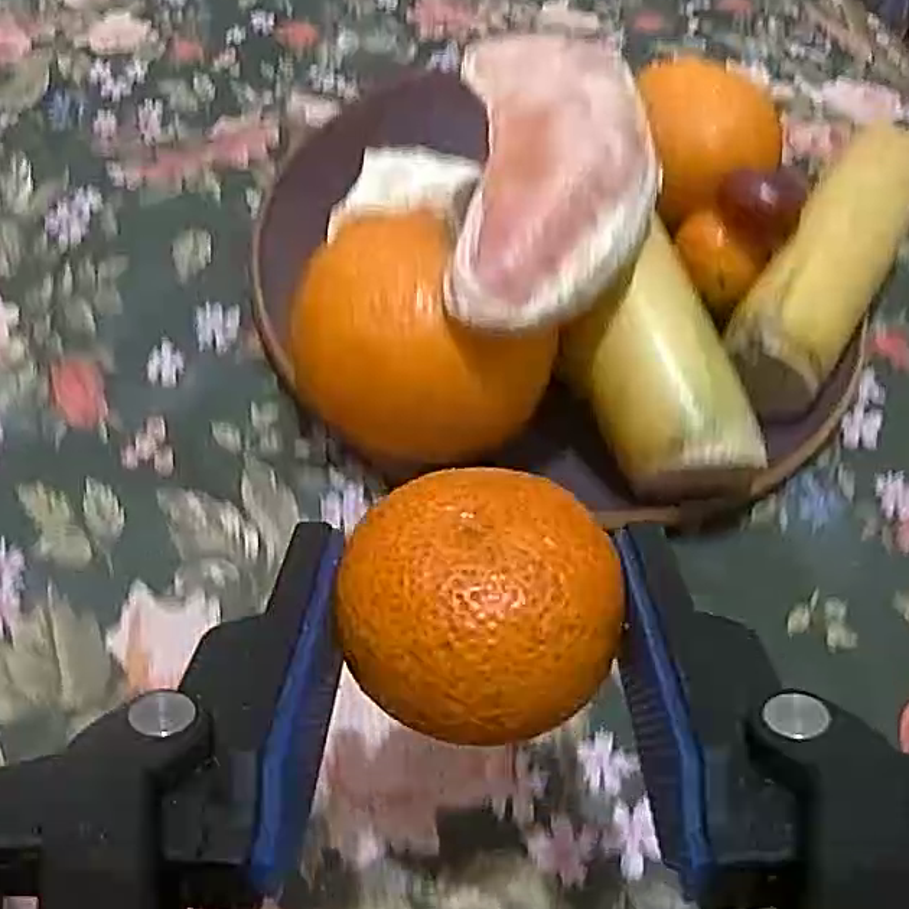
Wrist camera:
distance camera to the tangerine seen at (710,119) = 27 cm.
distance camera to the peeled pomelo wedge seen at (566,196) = 20 cm.
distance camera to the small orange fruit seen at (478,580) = 10 cm.
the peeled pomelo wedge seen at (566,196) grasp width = 4 cm.
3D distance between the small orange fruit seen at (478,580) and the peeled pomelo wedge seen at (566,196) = 12 cm.
